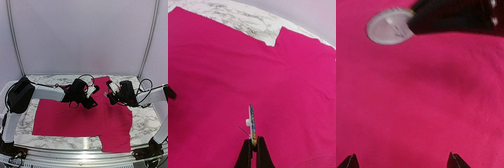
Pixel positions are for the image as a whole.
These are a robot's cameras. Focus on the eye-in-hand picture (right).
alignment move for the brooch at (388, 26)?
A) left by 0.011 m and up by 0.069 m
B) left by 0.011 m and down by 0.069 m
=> A
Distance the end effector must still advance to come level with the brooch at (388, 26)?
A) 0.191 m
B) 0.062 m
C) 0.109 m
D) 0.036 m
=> B
